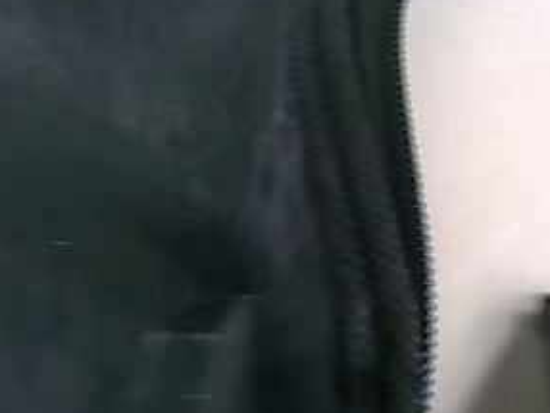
the depth at the surface at [208, 404]?
=> Estimated at 2.7 in.
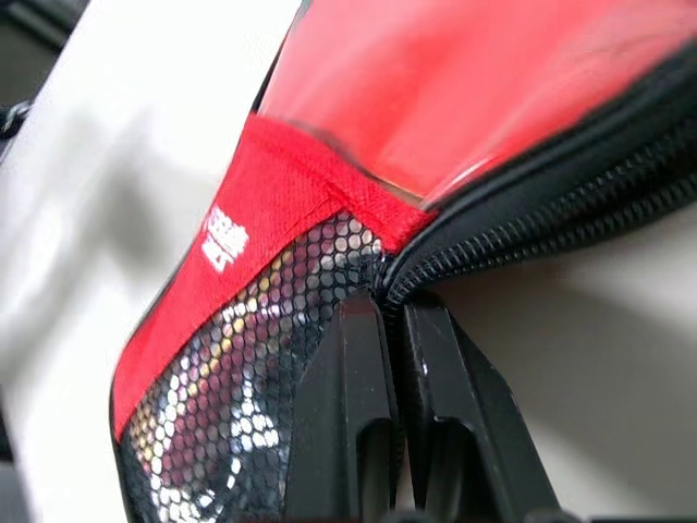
the depth at the surface at [78, 340]?
=> Estimated at 10.2 in.
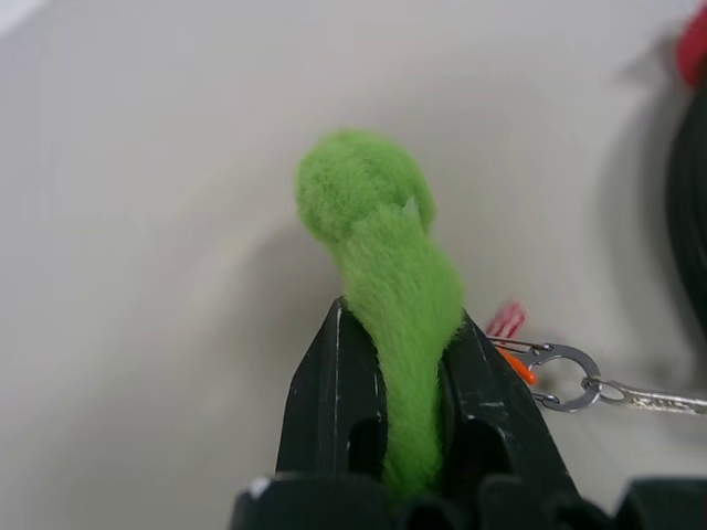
the depth at the surface at [613, 105]?
=> Estimated at 5.3 in.
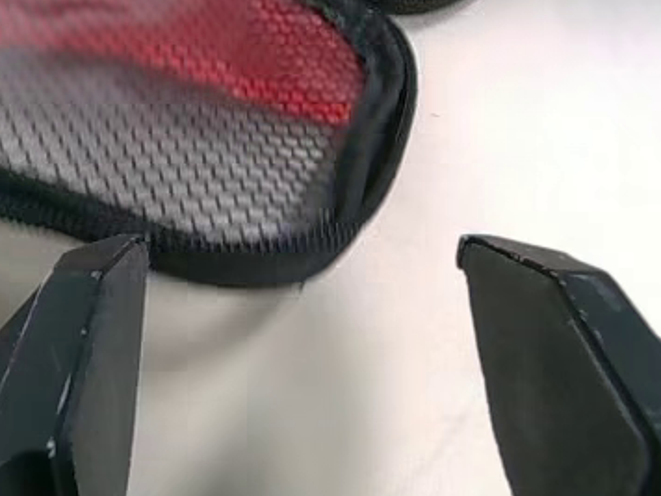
the depth at the surface at [442, 110]?
=> Estimated at 7.7 in.
